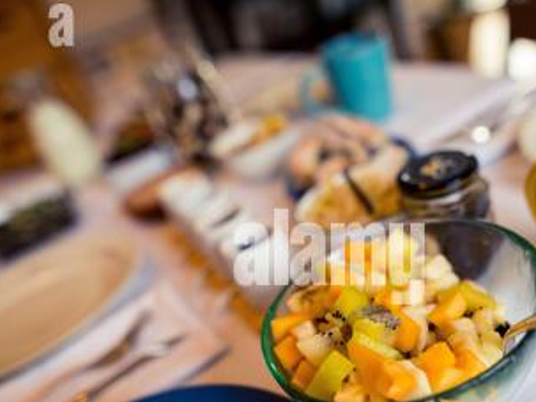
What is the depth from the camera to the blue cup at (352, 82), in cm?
106.5
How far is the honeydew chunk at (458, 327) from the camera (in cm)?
44.9
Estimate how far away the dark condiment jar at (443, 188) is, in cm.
59.9
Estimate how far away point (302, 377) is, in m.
0.450
